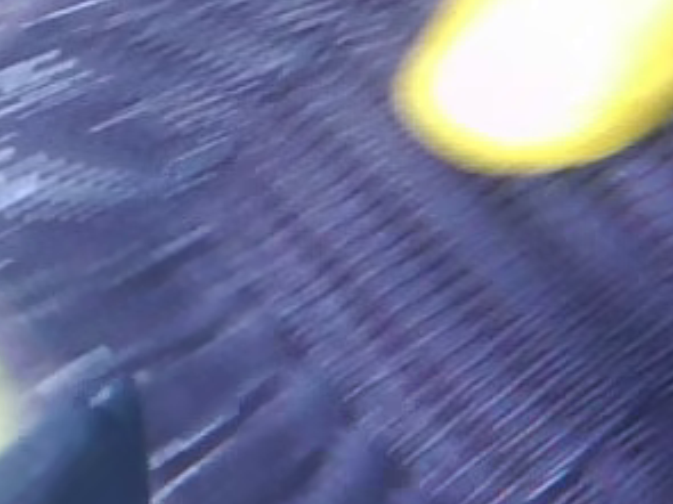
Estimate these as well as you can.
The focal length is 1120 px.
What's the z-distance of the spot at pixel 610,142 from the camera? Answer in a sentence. It's about 27.1 cm away.
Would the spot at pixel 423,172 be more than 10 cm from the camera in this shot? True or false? True.
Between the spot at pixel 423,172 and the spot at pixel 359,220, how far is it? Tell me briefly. Close to 2.2 cm.
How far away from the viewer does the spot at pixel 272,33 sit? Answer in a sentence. It's about 29.6 cm away.
